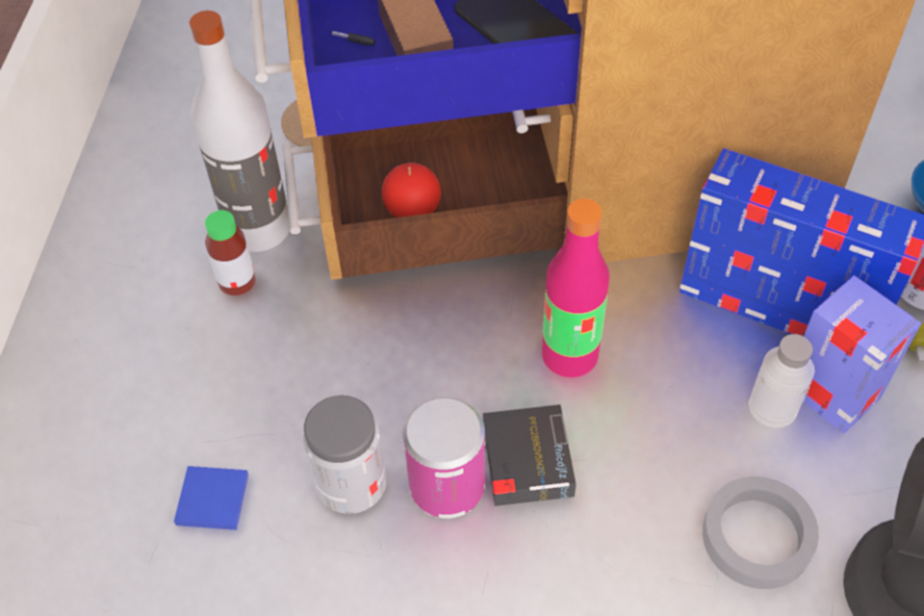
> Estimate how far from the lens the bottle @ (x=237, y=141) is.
From the look of it, the bottle @ (x=237, y=141) is 45.8 inches from the camera.
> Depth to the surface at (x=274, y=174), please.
In this image, the depth of the surface at (x=274, y=174) is roughly 48.7 inches.
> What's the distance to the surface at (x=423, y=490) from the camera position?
The surface at (x=423, y=490) sits 42.2 inches from the camera.
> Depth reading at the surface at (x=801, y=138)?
Along the camera's viewing axis, the surface at (x=801, y=138) is 46.0 inches out.
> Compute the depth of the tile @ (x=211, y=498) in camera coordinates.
The tile @ (x=211, y=498) sits 44.0 inches from the camera.
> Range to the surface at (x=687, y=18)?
Looking through the camera, the surface at (x=687, y=18) is about 39.9 inches away.
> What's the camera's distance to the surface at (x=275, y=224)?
The surface at (x=275, y=224) sits 50.6 inches from the camera.
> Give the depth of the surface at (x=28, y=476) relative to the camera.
Seen from the camera, the surface at (x=28, y=476) lies at a depth of 45.1 inches.
